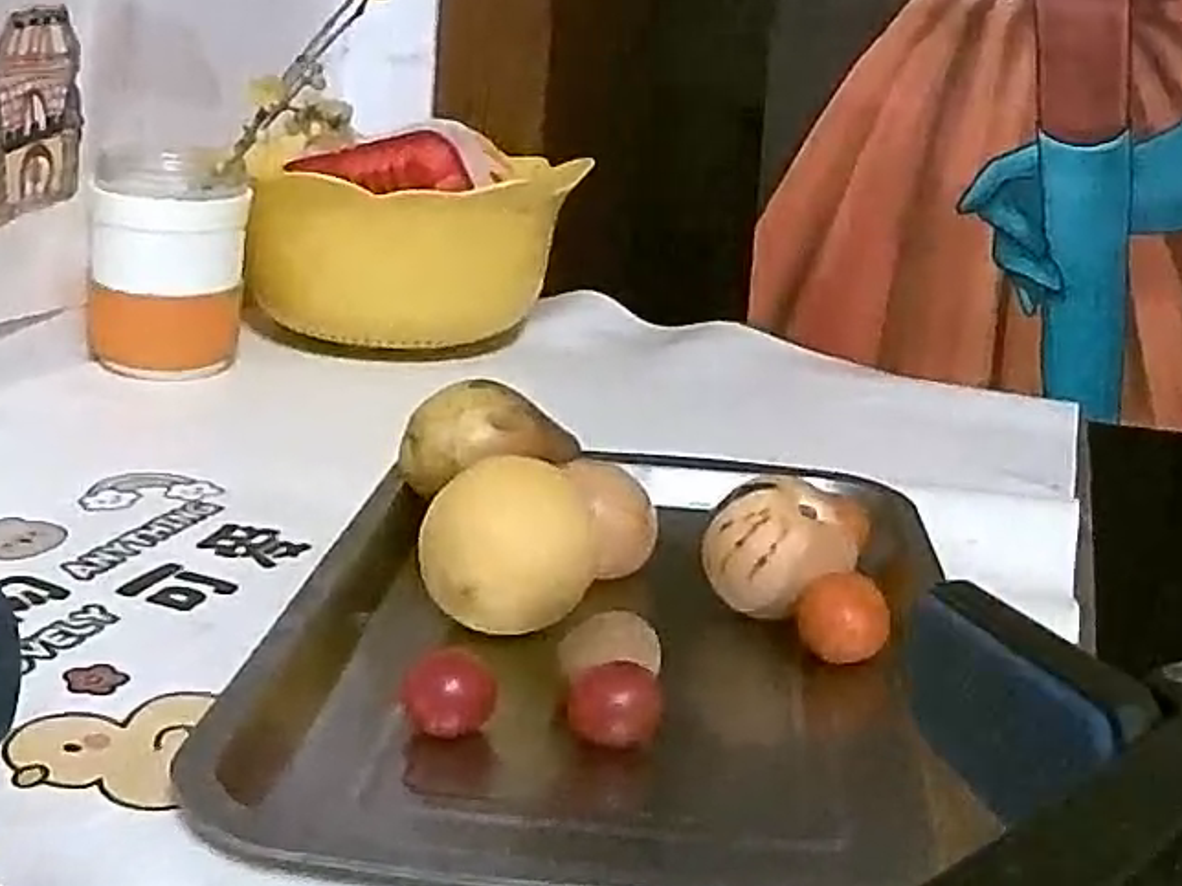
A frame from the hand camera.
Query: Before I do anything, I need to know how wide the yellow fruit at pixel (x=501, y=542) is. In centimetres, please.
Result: 5.3
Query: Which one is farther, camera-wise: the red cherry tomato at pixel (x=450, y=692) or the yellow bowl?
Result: yellow bowl
